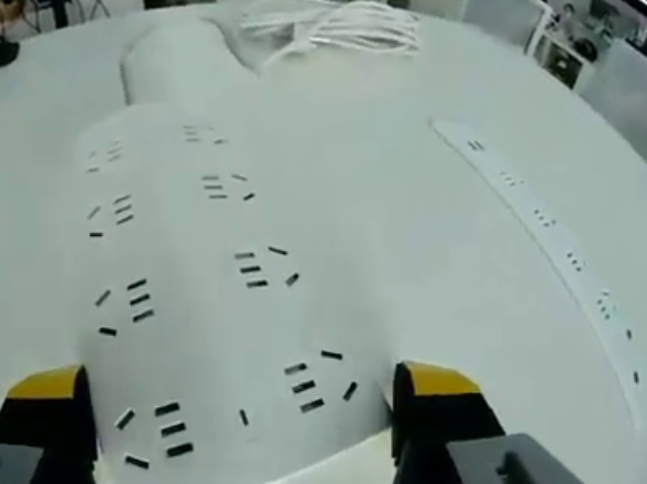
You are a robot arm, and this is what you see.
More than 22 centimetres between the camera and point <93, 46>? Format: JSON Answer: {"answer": true}
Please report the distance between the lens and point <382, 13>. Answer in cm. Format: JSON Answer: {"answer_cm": 33.1}
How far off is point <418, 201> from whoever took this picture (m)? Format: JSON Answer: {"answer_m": 0.202}
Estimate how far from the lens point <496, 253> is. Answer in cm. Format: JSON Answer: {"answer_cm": 18.8}
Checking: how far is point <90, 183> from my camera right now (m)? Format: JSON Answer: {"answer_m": 0.133}
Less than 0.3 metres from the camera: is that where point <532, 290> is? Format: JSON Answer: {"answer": true}
